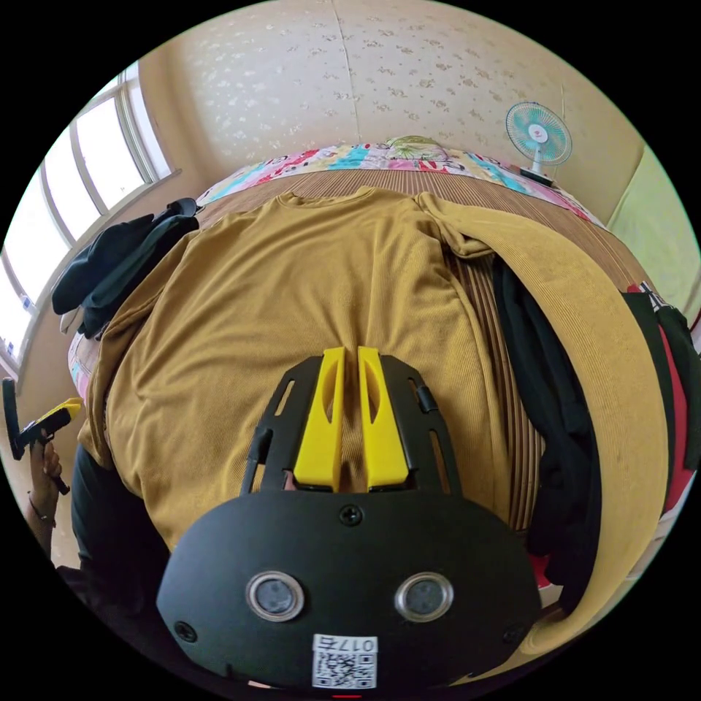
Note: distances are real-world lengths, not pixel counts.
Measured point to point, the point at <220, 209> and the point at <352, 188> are 49.9 cm apart.
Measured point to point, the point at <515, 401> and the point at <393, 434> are 12.9 cm apart.
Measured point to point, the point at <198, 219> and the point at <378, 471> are 97.1 cm apart.
